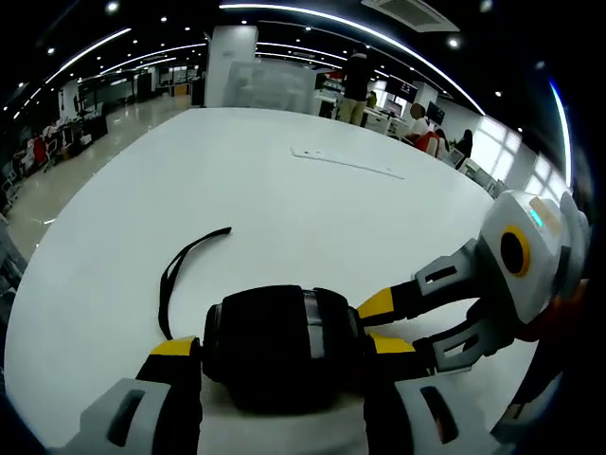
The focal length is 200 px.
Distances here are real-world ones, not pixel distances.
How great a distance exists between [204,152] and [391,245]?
0.366 metres

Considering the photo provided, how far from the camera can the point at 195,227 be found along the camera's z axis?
206 millimetres

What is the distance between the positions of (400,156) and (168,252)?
70.3 centimetres

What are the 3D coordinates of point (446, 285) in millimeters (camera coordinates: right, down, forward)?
(112, 33, 114)

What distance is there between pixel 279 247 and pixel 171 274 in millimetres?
112

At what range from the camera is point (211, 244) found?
0.195 meters

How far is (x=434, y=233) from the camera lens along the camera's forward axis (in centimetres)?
28.5

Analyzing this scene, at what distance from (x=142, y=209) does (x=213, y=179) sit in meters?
0.115

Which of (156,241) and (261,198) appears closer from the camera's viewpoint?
(156,241)

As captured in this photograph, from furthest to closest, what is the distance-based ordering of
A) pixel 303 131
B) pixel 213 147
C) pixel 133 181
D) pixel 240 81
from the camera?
pixel 240 81 > pixel 303 131 > pixel 213 147 > pixel 133 181

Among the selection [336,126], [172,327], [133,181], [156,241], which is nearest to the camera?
[172,327]

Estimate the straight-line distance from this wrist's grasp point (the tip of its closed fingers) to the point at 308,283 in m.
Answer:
0.071

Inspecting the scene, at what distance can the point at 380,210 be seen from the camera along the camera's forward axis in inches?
11.57

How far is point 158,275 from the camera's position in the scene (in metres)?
0.158

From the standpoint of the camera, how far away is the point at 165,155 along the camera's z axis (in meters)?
0.317

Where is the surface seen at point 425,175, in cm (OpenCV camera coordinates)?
(41.6, -20.6, 50.9)

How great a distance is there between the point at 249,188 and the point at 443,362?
291 millimetres

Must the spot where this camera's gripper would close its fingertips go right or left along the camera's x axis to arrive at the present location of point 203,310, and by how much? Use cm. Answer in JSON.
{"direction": "left", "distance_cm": 7.8}

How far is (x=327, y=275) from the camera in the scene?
0.634 ft

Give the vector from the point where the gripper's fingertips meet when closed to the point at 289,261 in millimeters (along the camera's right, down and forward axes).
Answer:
(-8, -39, 82)

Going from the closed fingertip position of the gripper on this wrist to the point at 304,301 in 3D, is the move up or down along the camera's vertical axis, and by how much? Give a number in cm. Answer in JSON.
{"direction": "up", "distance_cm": 3.4}

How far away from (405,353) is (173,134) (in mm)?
605

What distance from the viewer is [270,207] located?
251 mm

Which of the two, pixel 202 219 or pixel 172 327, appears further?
pixel 202 219

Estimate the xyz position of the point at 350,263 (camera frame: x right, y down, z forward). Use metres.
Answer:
(0.061, 0.023, 0.209)

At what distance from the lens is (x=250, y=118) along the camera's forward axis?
1.838ft

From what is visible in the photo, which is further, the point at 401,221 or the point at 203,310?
the point at 401,221
